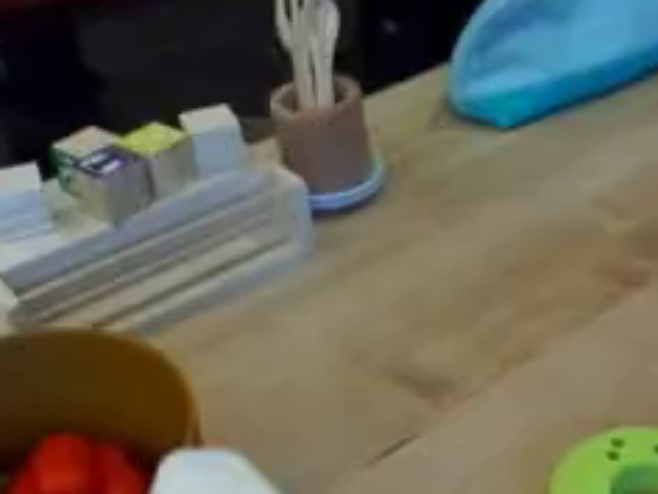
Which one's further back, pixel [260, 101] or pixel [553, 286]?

Pixel [260, 101].

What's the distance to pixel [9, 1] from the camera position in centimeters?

Around 144.1 cm.

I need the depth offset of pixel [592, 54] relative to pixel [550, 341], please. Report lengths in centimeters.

Around 22.0 cm.

